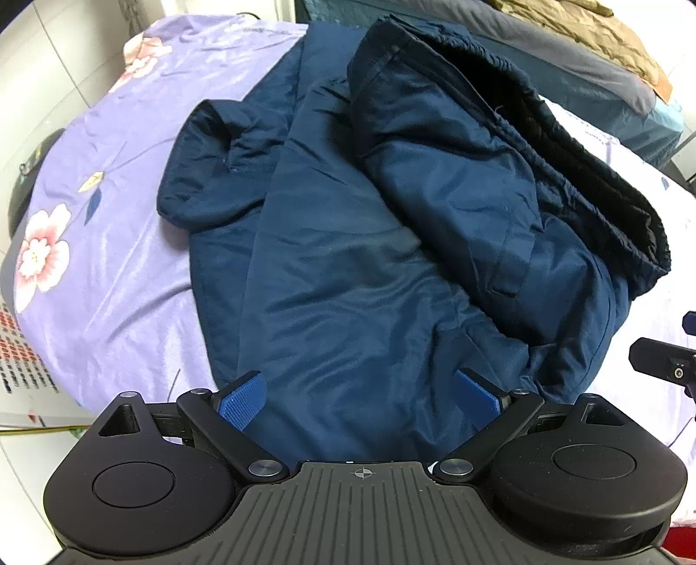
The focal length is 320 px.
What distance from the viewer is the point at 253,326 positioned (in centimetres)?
22.3

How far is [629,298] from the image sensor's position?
0.30 meters

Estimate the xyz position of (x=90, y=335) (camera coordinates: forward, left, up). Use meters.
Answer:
(0.254, 0.281, -0.039)

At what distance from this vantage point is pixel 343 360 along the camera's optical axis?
0.22 metres

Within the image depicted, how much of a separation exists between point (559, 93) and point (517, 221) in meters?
0.77

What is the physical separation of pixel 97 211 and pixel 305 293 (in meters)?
0.32

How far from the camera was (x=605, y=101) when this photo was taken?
0.58 meters

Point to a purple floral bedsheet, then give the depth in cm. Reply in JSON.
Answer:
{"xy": [108, 183], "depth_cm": 31.7}

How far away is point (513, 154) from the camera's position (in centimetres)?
27.2

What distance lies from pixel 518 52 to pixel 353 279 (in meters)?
0.90

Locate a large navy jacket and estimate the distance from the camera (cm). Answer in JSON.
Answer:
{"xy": [370, 270], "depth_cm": 25.2}

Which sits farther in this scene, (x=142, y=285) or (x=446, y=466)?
(x=142, y=285)

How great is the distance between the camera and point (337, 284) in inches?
9.62

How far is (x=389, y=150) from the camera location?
0.839 feet

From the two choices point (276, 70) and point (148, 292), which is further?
point (276, 70)

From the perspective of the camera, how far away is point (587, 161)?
268 mm

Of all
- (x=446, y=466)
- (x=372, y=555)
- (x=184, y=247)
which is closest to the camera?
(x=372, y=555)

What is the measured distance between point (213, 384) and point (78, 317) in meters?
0.19

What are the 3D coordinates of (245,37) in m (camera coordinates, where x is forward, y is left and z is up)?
(0.425, 0.207, 0.469)
